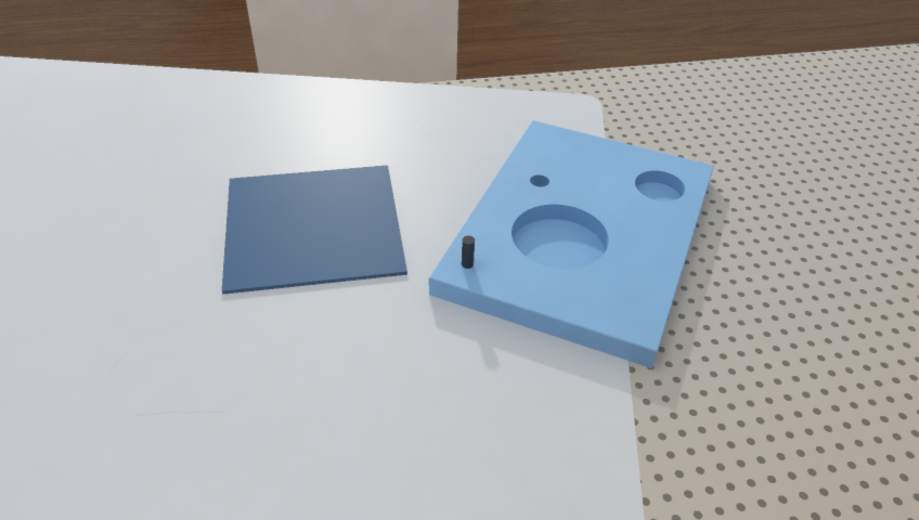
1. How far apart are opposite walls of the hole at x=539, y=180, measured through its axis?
0.5 inches.
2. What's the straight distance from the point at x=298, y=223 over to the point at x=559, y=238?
5.9 inches.
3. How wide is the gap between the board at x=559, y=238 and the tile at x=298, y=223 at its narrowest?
0.7 inches.
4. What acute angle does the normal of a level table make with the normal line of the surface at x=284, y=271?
0 deg.
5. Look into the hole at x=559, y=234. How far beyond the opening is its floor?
0.4 inches.
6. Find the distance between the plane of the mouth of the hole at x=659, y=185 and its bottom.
0.4 inches.
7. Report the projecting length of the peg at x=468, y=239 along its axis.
0.7 inches.
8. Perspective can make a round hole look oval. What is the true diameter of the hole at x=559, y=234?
2.1 inches.
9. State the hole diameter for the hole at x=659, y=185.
1.2 inches.
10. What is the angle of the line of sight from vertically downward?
47 deg.
